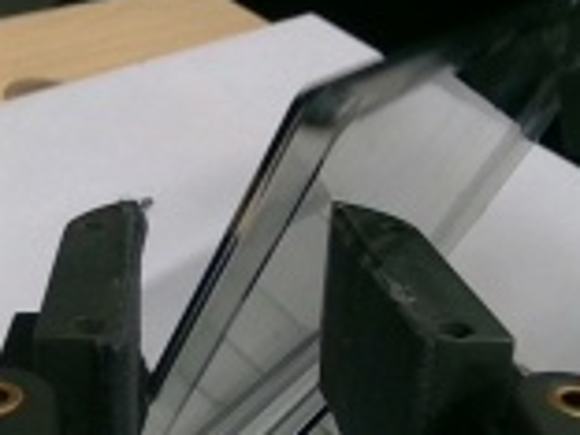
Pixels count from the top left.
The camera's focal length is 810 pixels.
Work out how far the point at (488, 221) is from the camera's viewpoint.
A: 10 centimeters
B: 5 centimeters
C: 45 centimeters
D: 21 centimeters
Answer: C
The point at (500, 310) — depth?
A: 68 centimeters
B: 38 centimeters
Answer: B
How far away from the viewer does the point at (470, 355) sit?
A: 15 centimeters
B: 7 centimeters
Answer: B
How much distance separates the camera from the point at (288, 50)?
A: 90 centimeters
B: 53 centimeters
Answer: B
